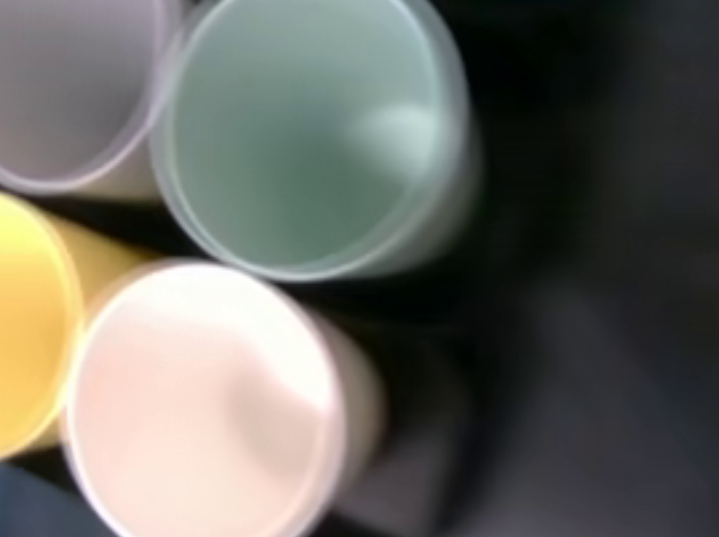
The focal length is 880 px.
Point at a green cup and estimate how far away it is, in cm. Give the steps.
Pixel: (311, 110)
Edge pixels: (159, 120), (471, 120)
Span in pixels = 471 - 159 = 312 px
Physical span: about 7.6 cm
Distance from the camera = focal length * physical span / span in pixels = 880 * 7.6 / 312 = 21.4 cm
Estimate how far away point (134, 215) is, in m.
0.272
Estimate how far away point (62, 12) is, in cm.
23.9
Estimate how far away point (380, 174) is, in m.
0.244
